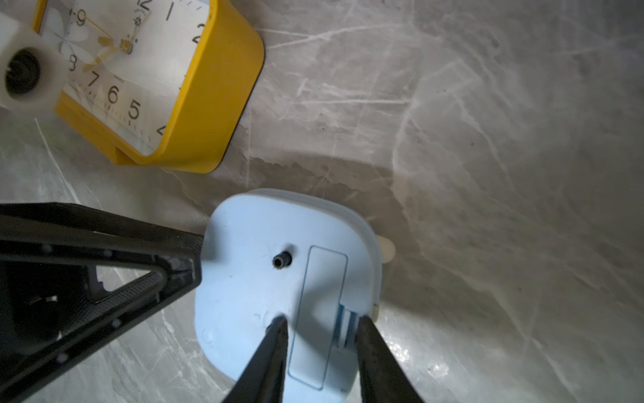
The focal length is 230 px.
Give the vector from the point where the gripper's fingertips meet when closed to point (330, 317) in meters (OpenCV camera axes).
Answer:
(0.003, -0.004, 0.002)

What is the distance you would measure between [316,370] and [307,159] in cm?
10.2

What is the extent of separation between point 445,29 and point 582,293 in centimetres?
13.5

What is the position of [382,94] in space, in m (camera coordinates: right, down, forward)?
(0.035, -0.055, 0.127)

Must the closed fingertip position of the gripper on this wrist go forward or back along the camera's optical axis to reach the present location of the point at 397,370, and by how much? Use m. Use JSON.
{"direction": "back", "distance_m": 0.029}

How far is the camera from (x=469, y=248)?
11.6 cm

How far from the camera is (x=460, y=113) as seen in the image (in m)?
0.12

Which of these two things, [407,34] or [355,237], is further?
[407,34]

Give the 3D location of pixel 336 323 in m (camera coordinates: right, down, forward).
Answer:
(0.007, 0.049, 0.097)

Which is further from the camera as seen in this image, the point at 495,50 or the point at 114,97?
the point at 114,97

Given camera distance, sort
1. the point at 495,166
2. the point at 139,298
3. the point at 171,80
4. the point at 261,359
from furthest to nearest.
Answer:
1. the point at 171,80
2. the point at 495,166
3. the point at 139,298
4. the point at 261,359

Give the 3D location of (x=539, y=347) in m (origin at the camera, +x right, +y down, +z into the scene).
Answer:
(0.105, 0.065, 0.108)

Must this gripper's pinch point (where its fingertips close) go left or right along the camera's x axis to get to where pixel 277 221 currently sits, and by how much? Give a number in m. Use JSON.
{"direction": "left", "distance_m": 0.020}

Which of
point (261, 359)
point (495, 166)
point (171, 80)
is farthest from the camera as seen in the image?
point (171, 80)

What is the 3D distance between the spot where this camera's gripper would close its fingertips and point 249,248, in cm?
4.7

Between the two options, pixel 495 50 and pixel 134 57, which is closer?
pixel 495 50

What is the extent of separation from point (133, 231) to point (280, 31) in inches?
5.60

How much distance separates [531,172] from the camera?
0.11 metres

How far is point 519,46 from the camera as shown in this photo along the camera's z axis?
0.11 m

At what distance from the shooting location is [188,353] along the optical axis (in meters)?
0.17

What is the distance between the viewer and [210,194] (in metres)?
0.16

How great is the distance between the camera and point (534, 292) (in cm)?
10.8

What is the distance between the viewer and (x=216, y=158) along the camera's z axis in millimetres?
151

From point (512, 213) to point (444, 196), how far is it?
31 millimetres

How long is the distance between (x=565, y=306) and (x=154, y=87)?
0.24m

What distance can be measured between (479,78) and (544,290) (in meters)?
0.10

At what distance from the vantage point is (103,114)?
147mm
